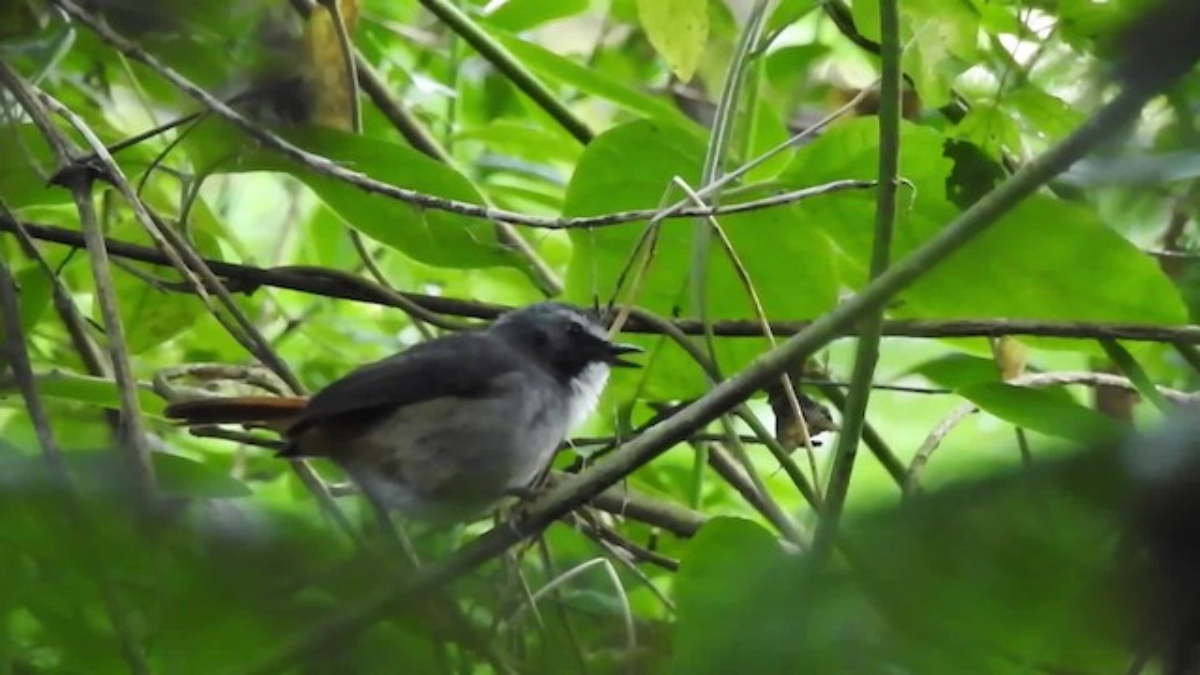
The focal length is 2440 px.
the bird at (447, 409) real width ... 5.3 centimetres.
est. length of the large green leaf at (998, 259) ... 11.4 centimetres.
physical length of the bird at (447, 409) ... 14.4 centimetres.
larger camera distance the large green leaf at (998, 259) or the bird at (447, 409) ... The bird.
